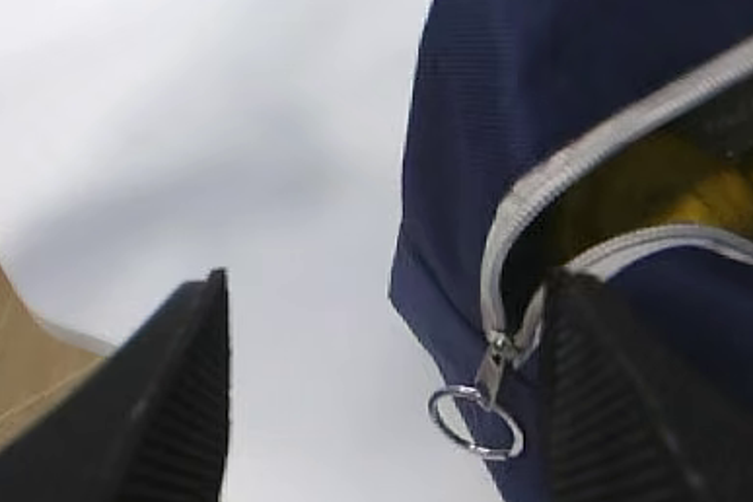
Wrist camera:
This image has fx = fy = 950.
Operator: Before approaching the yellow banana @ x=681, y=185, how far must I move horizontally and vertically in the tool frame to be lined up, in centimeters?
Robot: Right: 9.8 cm and down: 6.6 cm
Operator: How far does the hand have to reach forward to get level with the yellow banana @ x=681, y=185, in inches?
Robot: 6.6 in
